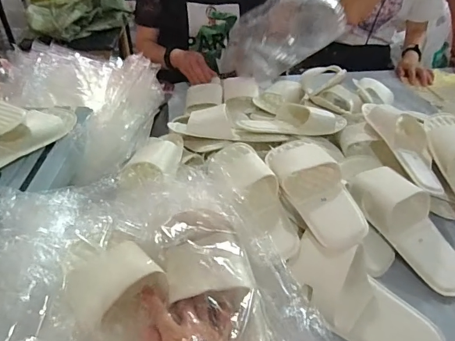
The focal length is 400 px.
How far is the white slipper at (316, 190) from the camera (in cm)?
64.9
